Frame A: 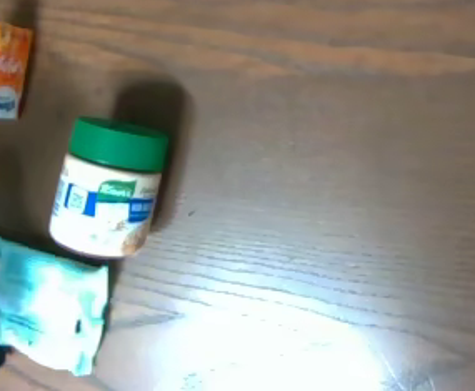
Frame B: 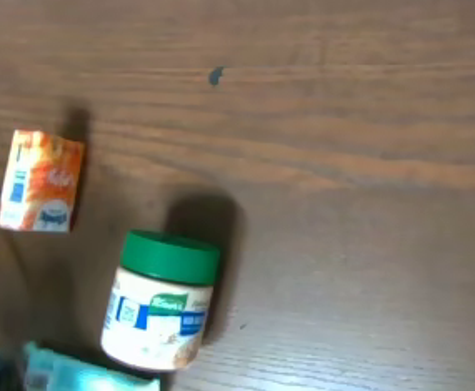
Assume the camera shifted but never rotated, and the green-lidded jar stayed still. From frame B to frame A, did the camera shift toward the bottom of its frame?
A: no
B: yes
B
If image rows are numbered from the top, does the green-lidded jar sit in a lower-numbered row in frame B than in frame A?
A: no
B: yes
A
